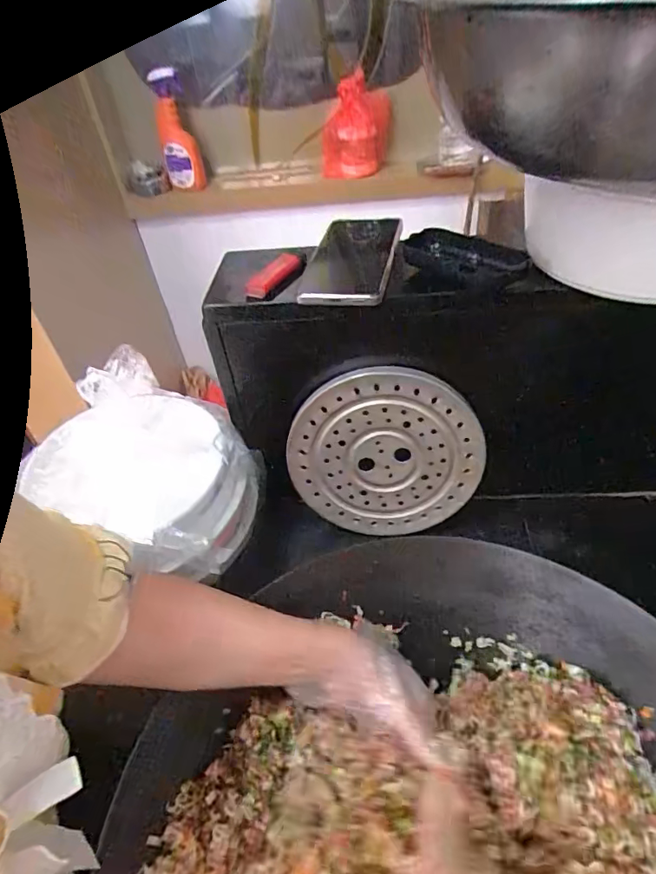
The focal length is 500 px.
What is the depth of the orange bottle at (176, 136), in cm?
133.6
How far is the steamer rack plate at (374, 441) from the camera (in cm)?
53.4
